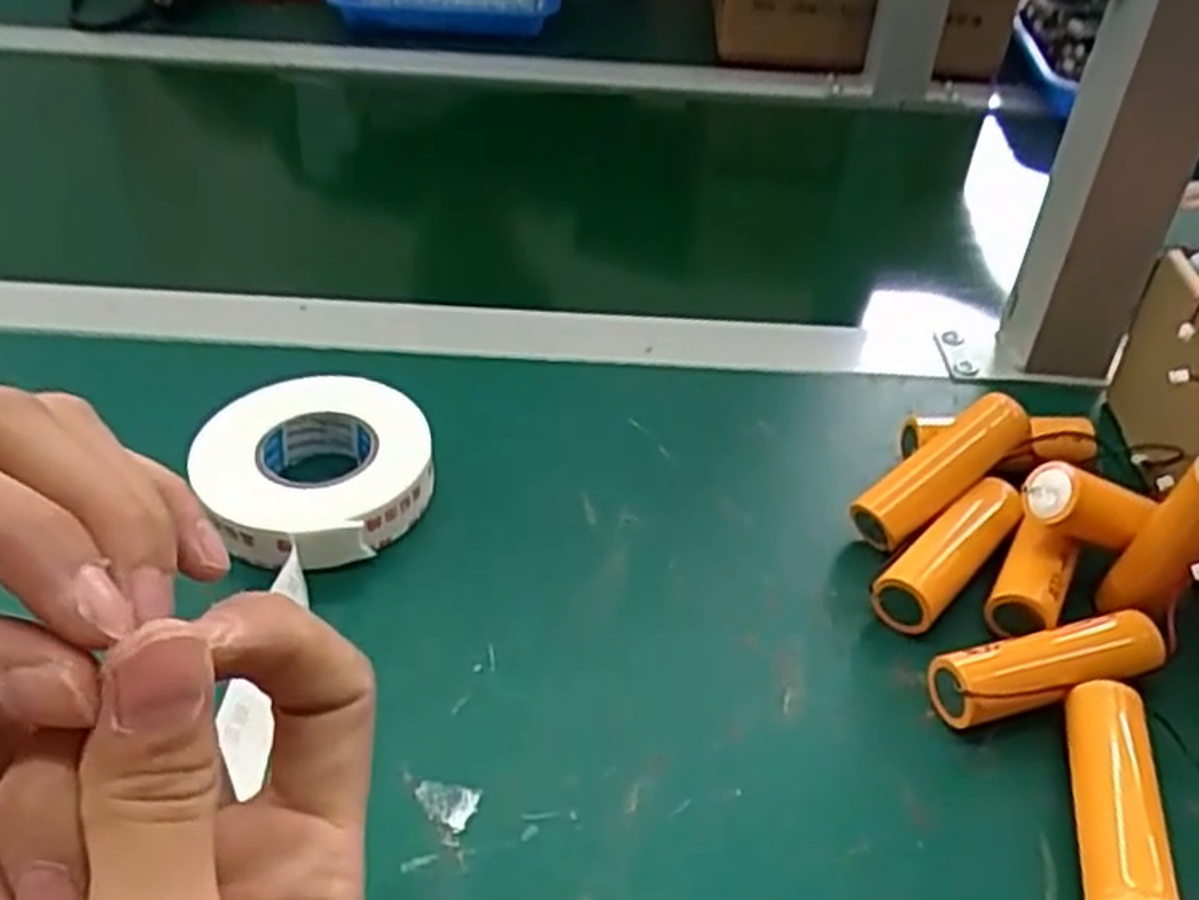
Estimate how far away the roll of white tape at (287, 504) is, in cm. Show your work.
Endpoints: (186, 471), (435, 471)
Actual span: about 8.9 cm
Span in the image = 435 - 186 = 249 px
Focal length: about 1040 px
Depth = focal length * actual span / span in the image = 1040 * 8.9 / 249 = 37.2 cm
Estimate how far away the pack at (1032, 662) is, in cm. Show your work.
Endpoints: (929, 697), (1164, 640)
Actual span: about 7.4 cm
Span in the image = sqrt((1164 - 929)^2 + (697 - 640)^2) = 242 px
Depth = focal length * actual span / span in the image = 1040 * 7.4 / 242 = 31.8 cm
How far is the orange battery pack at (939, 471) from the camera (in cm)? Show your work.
Endpoints: (861, 534), (1021, 405)
Actual span: about 7.4 cm
Span in the image = sqrt((1021 - 861)^2 + (534 - 405)^2) = 206 px
Depth = focal length * actual span / span in the image = 1040 * 7.4 / 206 = 37.4 cm
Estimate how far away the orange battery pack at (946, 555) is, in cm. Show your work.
Endpoints: (1015, 488), (882, 621)
Actual span: about 6.5 cm
Span in the image = sqrt((1015 - 882)^2 + (621 - 488)^2) = 188 px
Depth = focal length * actual span / span in the image = 1040 * 6.5 / 188 = 36.0 cm
